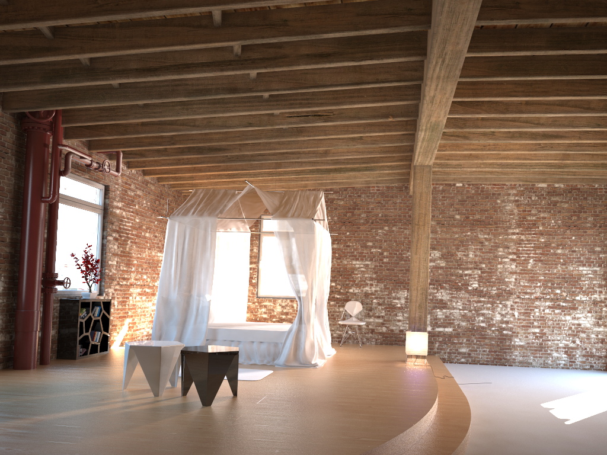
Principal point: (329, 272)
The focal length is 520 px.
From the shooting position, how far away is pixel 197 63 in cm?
531

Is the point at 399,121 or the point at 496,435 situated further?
the point at 399,121

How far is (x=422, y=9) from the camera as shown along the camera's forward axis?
4.46 m

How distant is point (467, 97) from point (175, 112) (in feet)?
11.7

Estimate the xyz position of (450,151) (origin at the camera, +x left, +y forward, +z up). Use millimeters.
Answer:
(-1950, 8444, 1951)

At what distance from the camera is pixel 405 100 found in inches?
245

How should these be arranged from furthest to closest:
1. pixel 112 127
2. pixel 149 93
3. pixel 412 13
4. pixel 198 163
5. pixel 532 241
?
pixel 532 241 > pixel 198 163 > pixel 112 127 > pixel 149 93 > pixel 412 13

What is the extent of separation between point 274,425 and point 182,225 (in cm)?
443

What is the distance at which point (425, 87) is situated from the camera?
5184 mm

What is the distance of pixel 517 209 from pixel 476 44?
20.3 ft

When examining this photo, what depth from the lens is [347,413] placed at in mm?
4625

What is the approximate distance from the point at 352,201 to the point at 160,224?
396 centimetres

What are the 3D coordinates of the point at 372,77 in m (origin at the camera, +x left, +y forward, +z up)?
(-0.46, 5.68, 2.12)

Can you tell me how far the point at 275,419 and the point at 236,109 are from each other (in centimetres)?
394

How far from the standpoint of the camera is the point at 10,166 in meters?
6.37

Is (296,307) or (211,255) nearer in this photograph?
(211,255)

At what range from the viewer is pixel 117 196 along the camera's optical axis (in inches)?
346

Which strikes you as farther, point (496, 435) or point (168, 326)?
point (168, 326)

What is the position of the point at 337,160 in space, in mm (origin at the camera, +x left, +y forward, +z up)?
(-134, 9258, 1982)

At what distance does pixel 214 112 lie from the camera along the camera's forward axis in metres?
6.50

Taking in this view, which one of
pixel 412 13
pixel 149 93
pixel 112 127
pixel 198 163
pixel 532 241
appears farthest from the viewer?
pixel 532 241

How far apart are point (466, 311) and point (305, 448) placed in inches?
302

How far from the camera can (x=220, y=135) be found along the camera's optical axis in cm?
770
